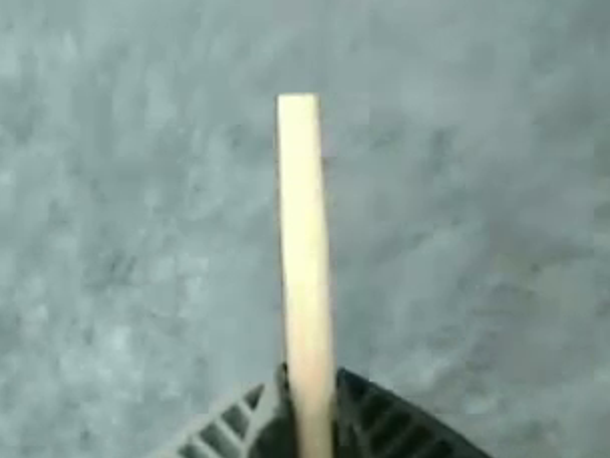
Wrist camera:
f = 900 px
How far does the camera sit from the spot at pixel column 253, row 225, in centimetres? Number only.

16.6

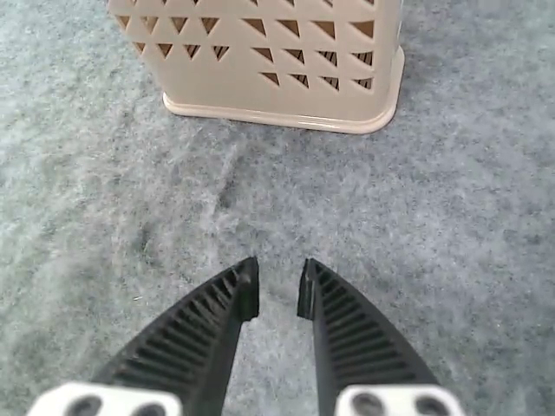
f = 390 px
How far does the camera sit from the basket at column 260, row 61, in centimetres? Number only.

19.0

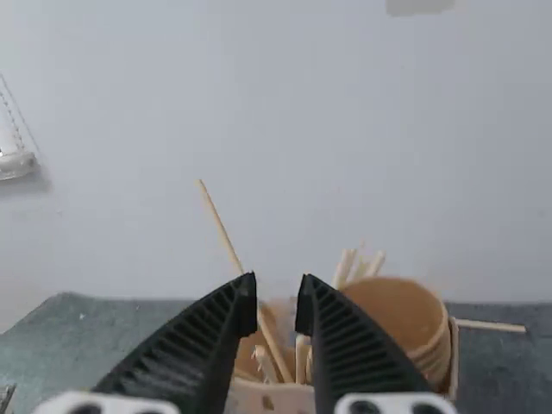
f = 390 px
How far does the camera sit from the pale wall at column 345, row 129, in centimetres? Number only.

41.6

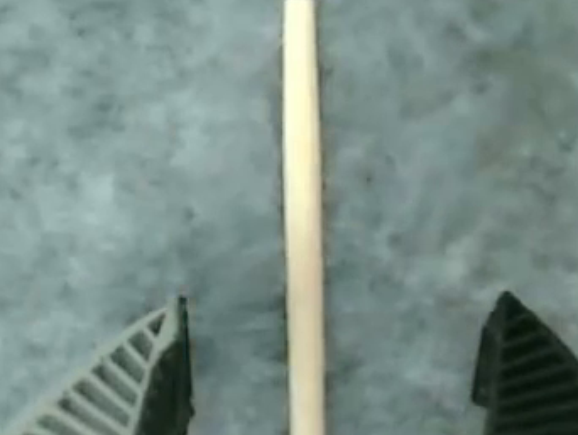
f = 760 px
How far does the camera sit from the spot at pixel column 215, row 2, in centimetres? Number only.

11.2

